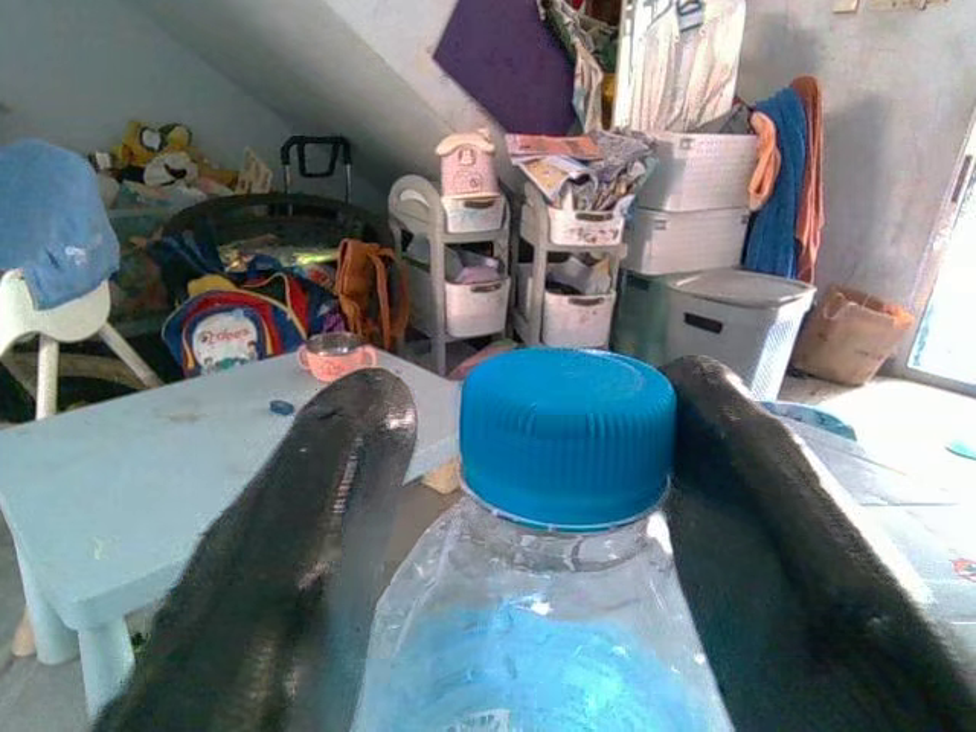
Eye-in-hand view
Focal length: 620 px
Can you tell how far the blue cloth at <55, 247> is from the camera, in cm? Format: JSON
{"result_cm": 119.2}
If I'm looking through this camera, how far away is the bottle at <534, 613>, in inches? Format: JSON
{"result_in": 3.8}
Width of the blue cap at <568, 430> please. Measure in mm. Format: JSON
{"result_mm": 30}
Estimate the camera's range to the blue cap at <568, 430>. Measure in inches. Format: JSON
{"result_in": 3.1}
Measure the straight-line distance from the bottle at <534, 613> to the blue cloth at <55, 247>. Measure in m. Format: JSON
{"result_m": 1.400}
